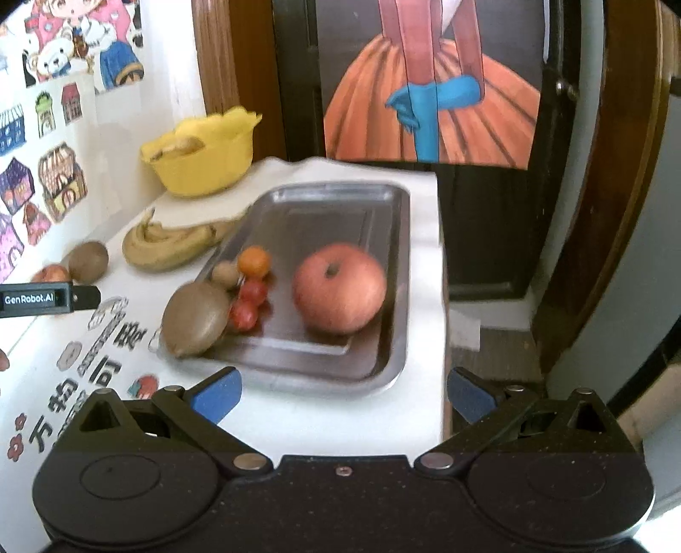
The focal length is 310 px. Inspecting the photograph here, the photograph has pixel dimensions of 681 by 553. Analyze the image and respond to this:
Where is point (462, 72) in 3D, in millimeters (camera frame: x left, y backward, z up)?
(-301, -623, 561)

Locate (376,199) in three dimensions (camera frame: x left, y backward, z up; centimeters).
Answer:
(-4.3, -41.3, 12.5)

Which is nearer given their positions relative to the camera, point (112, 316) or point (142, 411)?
point (142, 411)

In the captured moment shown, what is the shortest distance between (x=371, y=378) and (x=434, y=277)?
135 millimetres

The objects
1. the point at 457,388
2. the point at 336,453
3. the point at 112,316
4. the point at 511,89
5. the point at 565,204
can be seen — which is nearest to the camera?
the point at 457,388

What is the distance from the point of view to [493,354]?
3.218 ft

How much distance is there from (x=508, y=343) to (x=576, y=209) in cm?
51.9

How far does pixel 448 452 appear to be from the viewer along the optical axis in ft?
0.19

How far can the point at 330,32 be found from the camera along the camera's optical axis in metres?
0.57

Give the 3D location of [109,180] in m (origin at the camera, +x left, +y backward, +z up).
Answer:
(0.386, -0.394, 0.185)

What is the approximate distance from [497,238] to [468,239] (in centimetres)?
10.7

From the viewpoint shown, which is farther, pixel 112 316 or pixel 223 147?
pixel 223 147

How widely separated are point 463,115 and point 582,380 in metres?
0.76

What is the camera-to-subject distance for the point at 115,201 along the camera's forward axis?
0.42 meters

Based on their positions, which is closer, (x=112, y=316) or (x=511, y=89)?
(x=112, y=316)

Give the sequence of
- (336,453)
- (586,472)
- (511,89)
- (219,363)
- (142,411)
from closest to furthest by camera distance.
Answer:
(586,472) < (142,411) < (336,453) < (219,363) < (511,89)

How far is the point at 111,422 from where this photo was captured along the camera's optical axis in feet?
0.21

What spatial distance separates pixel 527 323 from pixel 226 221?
110.7cm

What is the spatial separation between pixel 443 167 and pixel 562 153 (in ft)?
1.33

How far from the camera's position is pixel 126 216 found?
1.477ft

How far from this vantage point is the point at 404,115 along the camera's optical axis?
2.364 ft

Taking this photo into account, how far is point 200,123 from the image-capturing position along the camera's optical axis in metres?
0.51

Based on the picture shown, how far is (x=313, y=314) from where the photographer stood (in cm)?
22.9
